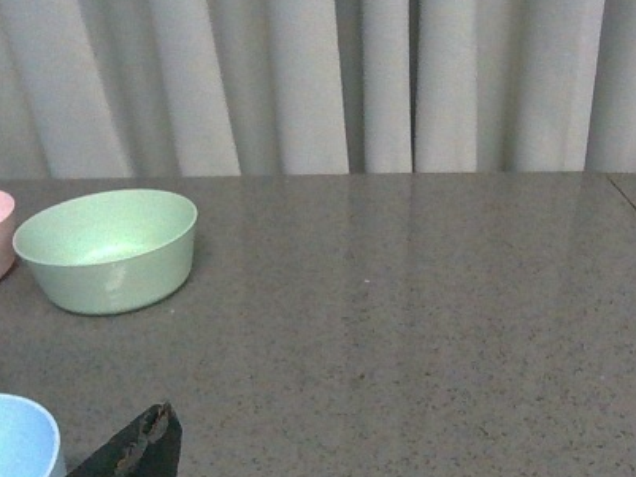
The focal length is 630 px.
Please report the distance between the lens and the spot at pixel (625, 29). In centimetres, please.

57 cm

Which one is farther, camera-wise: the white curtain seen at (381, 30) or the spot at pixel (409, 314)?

The white curtain seen at (381, 30)

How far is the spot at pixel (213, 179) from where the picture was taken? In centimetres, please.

64 cm

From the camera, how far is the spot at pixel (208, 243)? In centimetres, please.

51 cm

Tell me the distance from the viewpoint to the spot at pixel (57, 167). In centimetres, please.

67 cm

